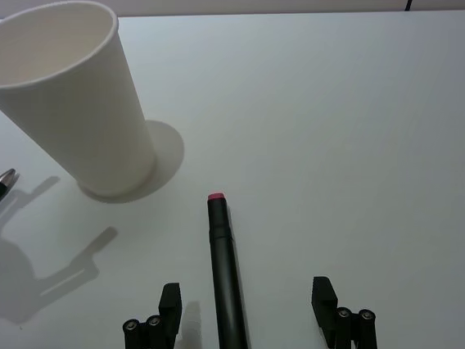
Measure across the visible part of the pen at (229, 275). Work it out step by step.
True span ≈ 1.6 cm
Edges: (213, 277), (239, 274)
Apparent span = sqrt((239 - 213)^2 + (277 - 274)^2) = 26 px
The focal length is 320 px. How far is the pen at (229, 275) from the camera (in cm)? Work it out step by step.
Depth = focal length * true span / apparent span = 320 * 1.6 / 26 = 19.7 cm
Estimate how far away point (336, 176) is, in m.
0.261
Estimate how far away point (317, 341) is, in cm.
18.8
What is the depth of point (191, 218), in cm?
24.6
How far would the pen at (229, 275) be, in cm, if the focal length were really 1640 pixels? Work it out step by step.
Depth = focal length * true span / apparent span = 1640 * 1.6 / 26 = 100.9 cm
